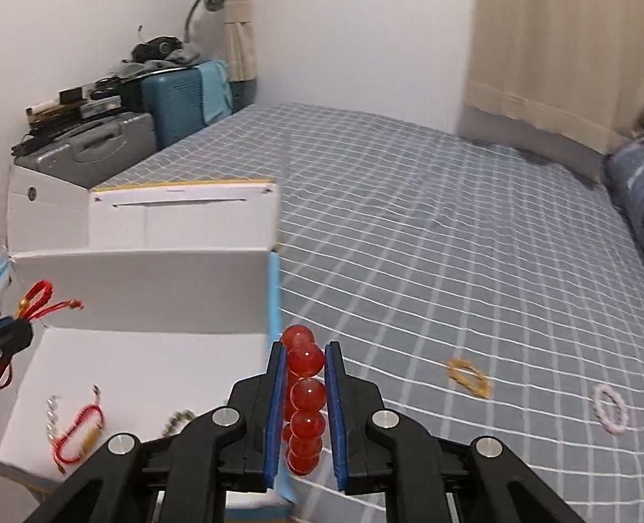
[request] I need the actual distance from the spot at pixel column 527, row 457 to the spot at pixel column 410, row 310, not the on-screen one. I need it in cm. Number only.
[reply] 24.9
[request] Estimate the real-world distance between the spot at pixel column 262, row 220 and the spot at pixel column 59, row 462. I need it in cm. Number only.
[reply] 45.2
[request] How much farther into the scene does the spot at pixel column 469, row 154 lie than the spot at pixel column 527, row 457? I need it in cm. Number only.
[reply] 71.7
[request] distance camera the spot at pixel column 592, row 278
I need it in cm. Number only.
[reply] 54.7
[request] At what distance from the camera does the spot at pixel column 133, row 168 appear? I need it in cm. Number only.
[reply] 82.0
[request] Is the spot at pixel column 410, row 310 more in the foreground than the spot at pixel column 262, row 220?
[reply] yes
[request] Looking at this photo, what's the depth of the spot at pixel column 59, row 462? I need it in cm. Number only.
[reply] 21.1
